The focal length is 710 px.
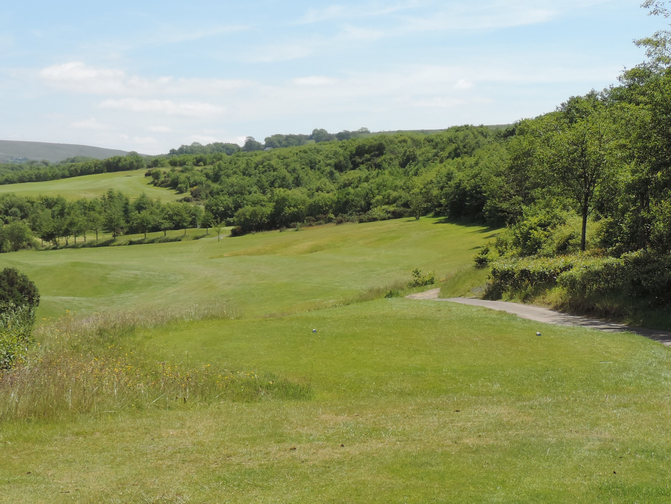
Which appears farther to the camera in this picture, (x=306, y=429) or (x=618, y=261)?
(x=618, y=261)

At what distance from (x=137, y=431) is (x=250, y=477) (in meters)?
3.24

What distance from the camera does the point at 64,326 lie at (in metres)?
26.6

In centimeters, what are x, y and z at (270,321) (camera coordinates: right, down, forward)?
(-259, 277, 2810)

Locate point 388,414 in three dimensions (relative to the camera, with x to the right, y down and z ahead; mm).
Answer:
(1017, 3131, 13544)

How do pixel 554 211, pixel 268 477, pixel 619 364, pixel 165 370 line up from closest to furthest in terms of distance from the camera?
pixel 268 477 < pixel 165 370 < pixel 619 364 < pixel 554 211

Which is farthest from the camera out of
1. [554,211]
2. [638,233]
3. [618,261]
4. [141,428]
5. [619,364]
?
[554,211]

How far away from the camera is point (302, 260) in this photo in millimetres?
80075

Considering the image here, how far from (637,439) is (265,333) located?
15.1 metres

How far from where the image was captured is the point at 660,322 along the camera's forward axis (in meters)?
26.4

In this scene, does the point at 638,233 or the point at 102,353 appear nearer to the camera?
the point at 102,353

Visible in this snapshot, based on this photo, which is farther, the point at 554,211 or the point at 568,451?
the point at 554,211

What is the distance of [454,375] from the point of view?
58.6ft

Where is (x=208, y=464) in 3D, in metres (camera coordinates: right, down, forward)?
(-1.80, 3.01, 9.75)

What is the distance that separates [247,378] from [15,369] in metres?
5.08

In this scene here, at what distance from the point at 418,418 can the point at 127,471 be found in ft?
18.8

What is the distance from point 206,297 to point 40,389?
4813 cm

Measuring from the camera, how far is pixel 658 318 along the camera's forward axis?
26572 millimetres

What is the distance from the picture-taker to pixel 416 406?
14.4 metres

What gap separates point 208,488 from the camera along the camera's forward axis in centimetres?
871

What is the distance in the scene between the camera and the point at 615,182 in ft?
132

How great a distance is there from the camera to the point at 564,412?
1340cm

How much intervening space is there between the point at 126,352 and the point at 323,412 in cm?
979
